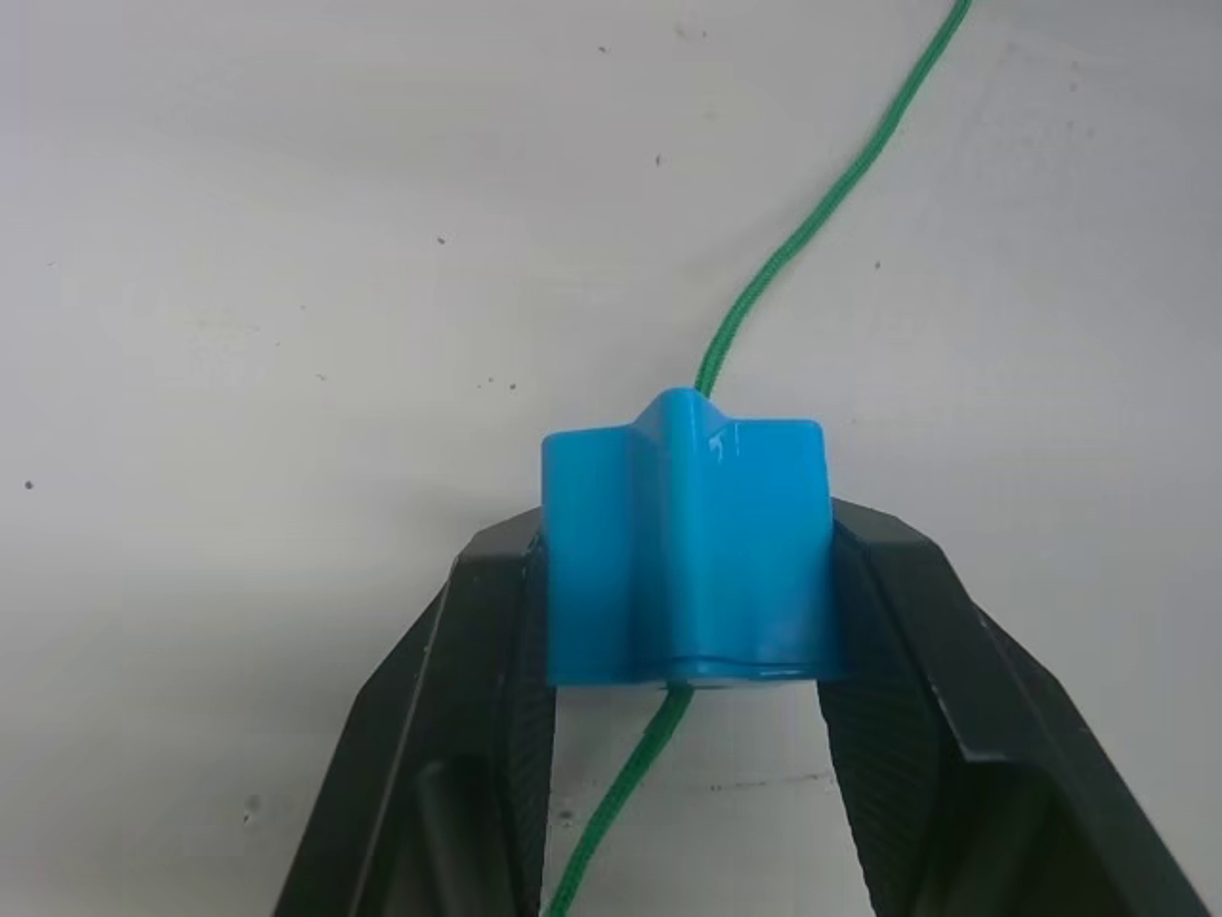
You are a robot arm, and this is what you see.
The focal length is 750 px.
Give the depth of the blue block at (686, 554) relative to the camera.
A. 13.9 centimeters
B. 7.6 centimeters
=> B
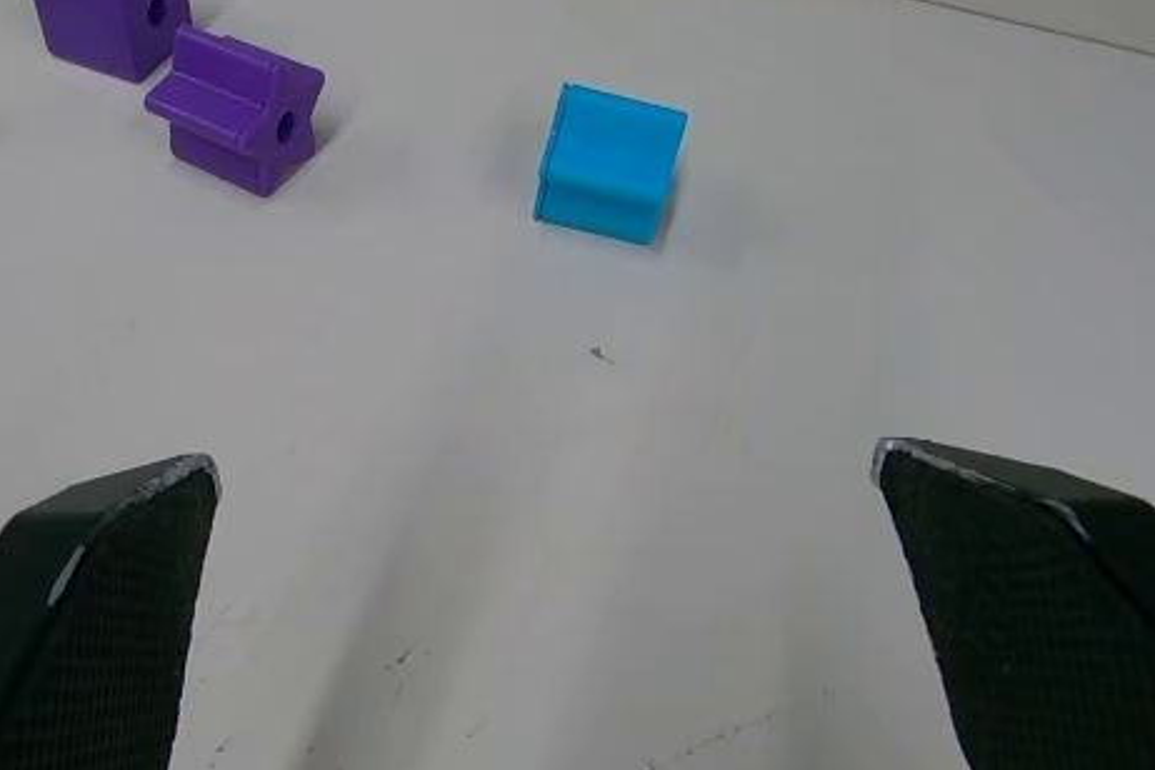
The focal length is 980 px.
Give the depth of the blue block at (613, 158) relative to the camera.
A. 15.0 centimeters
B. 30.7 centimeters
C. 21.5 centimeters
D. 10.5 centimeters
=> C
